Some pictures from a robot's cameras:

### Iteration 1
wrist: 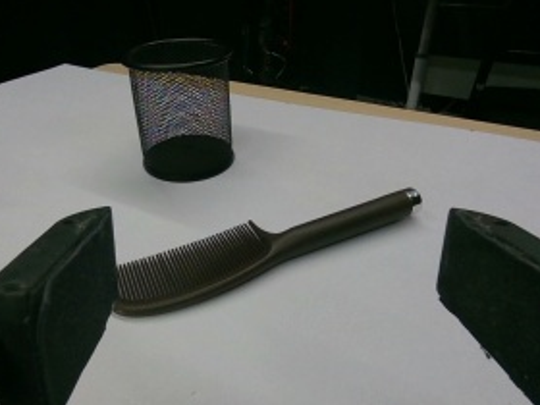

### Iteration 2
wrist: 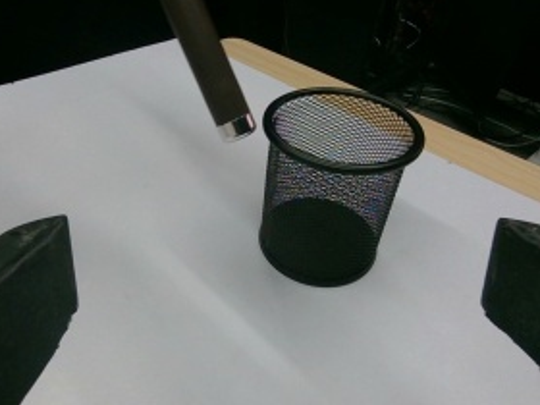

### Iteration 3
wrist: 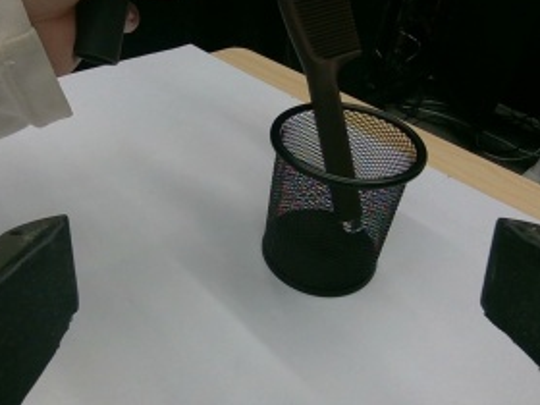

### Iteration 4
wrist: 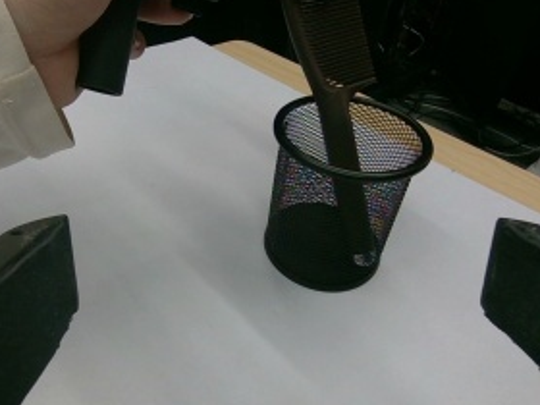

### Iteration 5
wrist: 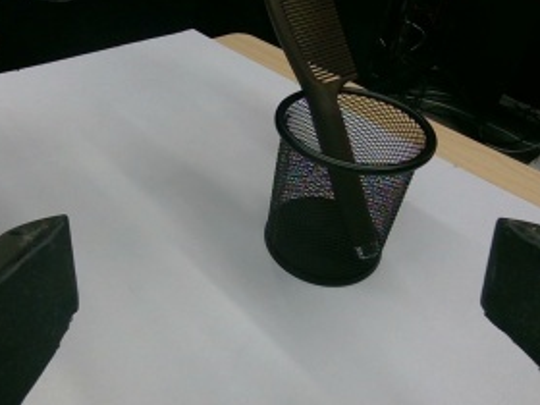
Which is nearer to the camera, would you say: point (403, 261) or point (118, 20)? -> I'd say point (403, 261).
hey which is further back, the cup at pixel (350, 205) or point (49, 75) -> Point (49, 75) is farther.
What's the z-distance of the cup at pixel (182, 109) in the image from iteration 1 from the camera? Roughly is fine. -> Roughly 32 centimetres from the viewpoint.
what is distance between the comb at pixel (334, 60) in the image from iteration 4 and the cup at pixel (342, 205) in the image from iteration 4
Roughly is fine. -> Close to 9 centimetres.
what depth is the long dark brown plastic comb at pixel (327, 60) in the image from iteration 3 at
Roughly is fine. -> Depth: 26 centimetres.
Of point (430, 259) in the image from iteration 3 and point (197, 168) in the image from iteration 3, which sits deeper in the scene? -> Point (197, 168) in the image from iteration 3 is the farther one.
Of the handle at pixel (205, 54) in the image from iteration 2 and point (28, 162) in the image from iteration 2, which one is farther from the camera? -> Farther: point (28, 162) in the image from iteration 2
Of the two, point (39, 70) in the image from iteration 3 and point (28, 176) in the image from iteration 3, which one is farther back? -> Point (28, 176) in the image from iteration 3 is the farther one.
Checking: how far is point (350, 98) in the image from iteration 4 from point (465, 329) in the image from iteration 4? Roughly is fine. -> roughly 16 centimetres
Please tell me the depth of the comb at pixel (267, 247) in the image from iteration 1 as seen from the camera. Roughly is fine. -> It's roughly 27 centimetres from the lens.
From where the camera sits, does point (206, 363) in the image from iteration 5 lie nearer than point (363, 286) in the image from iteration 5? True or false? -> True.
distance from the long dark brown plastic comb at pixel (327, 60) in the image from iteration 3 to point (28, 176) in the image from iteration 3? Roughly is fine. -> Around 26 centimetres.
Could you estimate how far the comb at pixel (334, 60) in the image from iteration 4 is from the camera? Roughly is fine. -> The camera is 25 centimetres from the comb at pixel (334, 60) in the image from iteration 4.
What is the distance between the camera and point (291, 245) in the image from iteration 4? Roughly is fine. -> I'd estimate 27 centimetres.
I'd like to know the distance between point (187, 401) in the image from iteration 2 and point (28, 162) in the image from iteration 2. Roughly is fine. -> About 26 centimetres apart.
